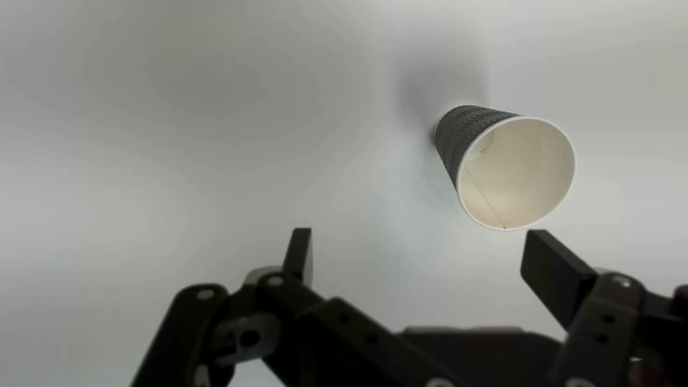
### How far is the cup at (513, 177) to the surface at (356, 291) in inches? Round it.
roughly 9 inches

### How far is the surface at (348, 190) to the surface at (77, 134) in inches? Round it.
roughly 11 inches

### How far is the surface at (164, 213) to the surface at (281, 331) in inches? Round it.
roughly 15 inches

### How far is the surface at (328, 89) to the surface at (210, 84) in inches? Round it.
roughly 4 inches

### Need the closer of the cup at (513, 177) and the surface at (281, 331) to the camera.
the surface at (281, 331)

### Could you check which is nearer to the camera, the surface at (77, 134) or the surface at (356, 291)?
the surface at (77, 134)

### Work out how far the surface at (210, 84) is from the camera's viewpoint. Give it in inches. Round it.
roughly 15 inches

